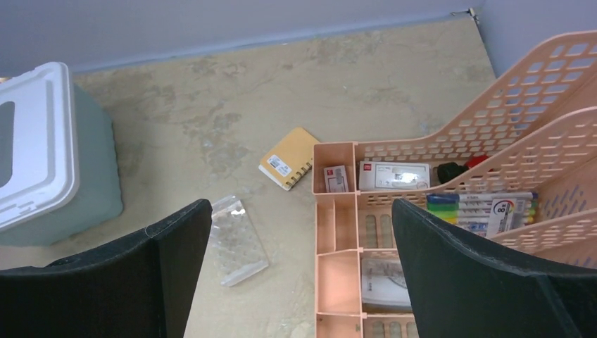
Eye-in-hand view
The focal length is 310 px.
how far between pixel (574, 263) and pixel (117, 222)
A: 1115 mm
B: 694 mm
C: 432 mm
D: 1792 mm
B
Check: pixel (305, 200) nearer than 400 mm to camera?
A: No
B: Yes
A
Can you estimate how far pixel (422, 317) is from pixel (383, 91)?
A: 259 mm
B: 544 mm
B
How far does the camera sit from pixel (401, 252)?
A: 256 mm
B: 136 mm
B
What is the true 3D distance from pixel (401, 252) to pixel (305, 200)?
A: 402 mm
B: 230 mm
A
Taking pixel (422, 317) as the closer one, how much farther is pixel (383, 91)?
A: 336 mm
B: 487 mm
B
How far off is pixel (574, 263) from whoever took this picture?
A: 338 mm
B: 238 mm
A
